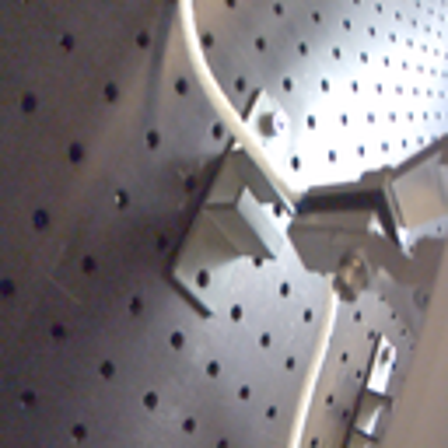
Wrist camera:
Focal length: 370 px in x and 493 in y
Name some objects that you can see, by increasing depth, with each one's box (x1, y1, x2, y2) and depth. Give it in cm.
metal bracket: [172, 91, 294, 315]; 15.7 cm
metal bracket: [346, 336, 396, 448]; 25.0 cm

